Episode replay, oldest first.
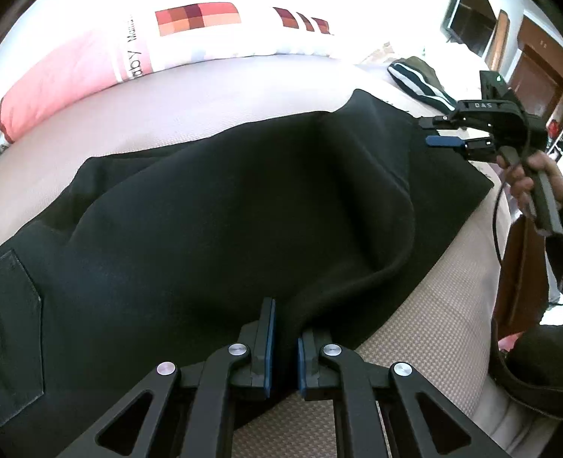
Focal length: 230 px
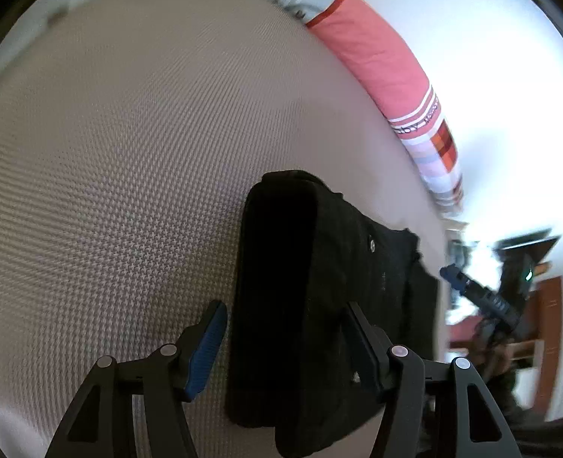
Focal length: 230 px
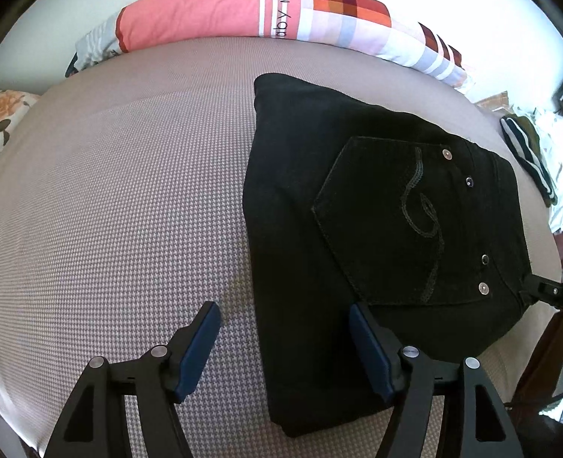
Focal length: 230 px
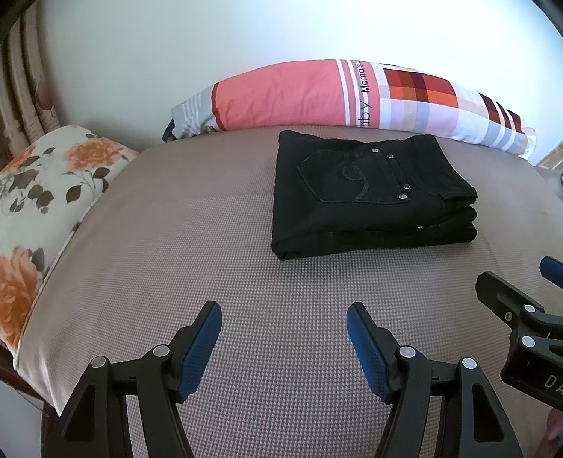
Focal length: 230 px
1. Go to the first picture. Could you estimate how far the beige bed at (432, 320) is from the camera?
130 millimetres
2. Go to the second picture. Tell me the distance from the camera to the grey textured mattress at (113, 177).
92 millimetres
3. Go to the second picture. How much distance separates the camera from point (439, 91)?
415 millimetres
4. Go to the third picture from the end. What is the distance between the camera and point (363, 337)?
81 millimetres
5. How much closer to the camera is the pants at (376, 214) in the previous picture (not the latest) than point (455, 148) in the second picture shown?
378 millimetres
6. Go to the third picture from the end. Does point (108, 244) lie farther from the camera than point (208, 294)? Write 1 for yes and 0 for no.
0
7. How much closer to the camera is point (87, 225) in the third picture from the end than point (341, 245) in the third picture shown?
39 millimetres
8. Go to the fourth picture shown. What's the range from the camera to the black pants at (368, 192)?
249 millimetres
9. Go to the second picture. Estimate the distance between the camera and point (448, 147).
484 millimetres
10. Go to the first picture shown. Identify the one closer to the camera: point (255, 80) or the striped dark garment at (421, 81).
point (255, 80)
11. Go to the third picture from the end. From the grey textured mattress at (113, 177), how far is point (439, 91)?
676 millimetres
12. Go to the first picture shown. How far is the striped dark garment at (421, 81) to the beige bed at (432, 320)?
831 millimetres
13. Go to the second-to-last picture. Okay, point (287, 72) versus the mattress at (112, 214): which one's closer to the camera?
the mattress at (112, 214)
